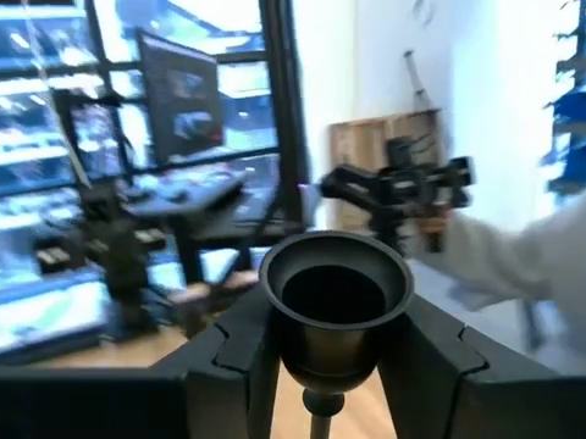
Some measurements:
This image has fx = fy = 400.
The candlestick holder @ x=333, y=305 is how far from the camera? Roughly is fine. 10 cm
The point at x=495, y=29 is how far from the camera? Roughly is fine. 341 cm
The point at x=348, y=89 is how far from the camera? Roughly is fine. 376 cm
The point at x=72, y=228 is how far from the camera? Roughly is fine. 61 cm
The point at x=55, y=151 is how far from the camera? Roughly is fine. 317 cm
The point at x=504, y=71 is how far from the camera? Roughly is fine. 346 cm
